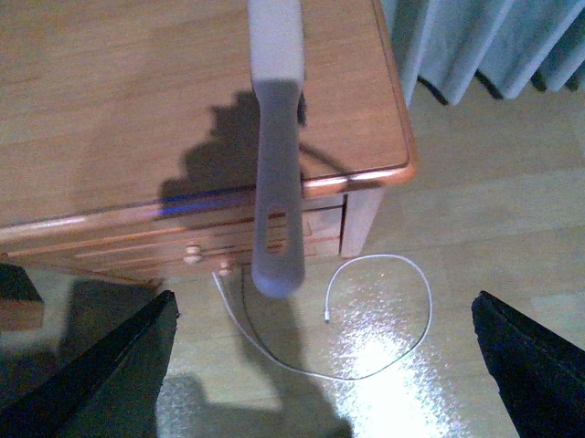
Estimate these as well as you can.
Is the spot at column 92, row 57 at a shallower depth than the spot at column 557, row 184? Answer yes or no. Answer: yes
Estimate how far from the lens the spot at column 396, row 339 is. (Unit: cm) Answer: 67.1
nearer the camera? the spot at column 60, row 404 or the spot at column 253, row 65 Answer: spot at column 60, row 404
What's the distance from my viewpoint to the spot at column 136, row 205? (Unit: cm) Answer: 29.8
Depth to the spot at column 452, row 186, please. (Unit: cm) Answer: 75.7
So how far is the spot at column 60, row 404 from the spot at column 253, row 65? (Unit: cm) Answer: 25.1
